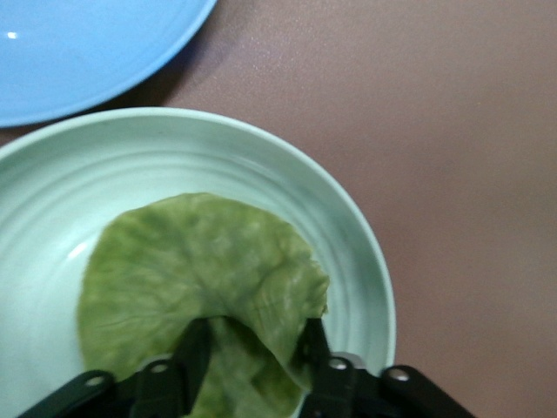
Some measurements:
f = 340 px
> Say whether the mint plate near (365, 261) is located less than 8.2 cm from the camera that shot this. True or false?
false
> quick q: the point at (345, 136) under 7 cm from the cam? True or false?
false
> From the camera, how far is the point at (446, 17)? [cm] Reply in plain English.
18.3 cm, roughly.
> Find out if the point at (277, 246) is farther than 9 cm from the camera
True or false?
true
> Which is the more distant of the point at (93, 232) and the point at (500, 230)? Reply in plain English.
The point at (500, 230) sits farther back.
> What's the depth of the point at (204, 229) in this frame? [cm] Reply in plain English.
I'd say 13.6 cm.
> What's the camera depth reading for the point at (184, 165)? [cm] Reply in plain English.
Estimated at 14.0 cm.
